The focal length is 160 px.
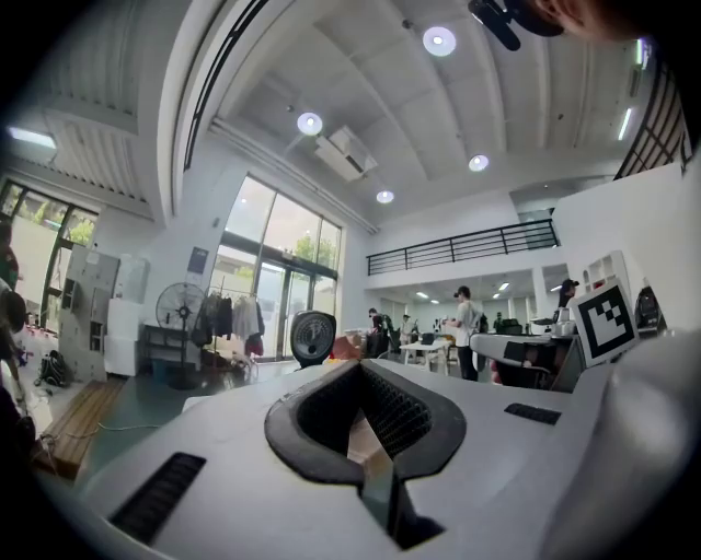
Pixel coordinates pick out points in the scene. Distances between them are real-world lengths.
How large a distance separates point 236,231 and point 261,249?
710 millimetres

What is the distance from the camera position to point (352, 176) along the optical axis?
14.109 feet

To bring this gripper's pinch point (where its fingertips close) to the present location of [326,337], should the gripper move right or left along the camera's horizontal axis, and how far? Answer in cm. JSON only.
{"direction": "left", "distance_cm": 16.8}

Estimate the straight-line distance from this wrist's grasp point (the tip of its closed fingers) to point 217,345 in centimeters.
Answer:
358.6

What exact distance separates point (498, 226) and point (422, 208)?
2.648 metres

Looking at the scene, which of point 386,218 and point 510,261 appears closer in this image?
point 510,261

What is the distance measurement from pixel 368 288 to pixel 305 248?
2.682 metres

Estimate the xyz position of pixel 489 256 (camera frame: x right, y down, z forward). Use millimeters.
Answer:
(3611, -615, 3821)

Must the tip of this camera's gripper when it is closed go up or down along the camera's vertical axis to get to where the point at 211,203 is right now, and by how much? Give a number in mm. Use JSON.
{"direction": "up", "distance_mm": 1546}

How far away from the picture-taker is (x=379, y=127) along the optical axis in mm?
3454

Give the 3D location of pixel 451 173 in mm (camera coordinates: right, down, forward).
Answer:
(3091, -3450, 4439)

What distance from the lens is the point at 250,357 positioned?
2.835m

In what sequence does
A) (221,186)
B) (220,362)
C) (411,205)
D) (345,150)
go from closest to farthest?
(220,362) < (221,186) < (345,150) < (411,205)

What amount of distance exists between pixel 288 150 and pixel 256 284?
347.8cm

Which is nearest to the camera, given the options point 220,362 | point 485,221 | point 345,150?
point 220,362

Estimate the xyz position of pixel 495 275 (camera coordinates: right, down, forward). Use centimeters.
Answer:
(378.9, -10.5, 376.6)

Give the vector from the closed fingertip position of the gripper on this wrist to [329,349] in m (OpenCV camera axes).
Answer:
(-0.157, 0.329, 0.739)

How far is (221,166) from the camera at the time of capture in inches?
102.35

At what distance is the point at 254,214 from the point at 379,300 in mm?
5336

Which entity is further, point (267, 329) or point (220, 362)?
point (267, 329)

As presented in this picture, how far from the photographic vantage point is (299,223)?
179.10 inches

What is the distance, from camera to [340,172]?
4.159 meters

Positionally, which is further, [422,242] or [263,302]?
[422,242]

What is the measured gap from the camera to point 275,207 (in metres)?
3.942

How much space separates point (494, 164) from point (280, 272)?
6893 millimetres

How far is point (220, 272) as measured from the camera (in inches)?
109.97

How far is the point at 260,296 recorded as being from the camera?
3.461 meters
